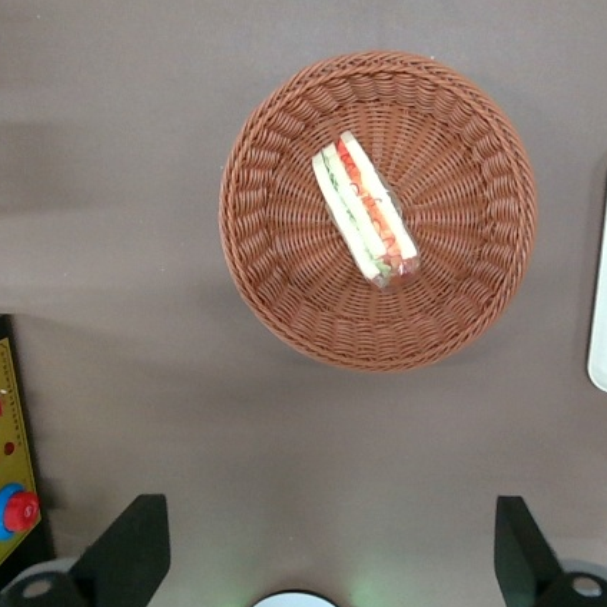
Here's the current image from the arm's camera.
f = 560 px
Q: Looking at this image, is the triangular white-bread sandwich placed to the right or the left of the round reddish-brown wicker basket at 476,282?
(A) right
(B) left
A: B
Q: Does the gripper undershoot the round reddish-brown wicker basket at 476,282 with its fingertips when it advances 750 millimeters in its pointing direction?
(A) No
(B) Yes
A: A
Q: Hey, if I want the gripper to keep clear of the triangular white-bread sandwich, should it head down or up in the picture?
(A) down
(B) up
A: A
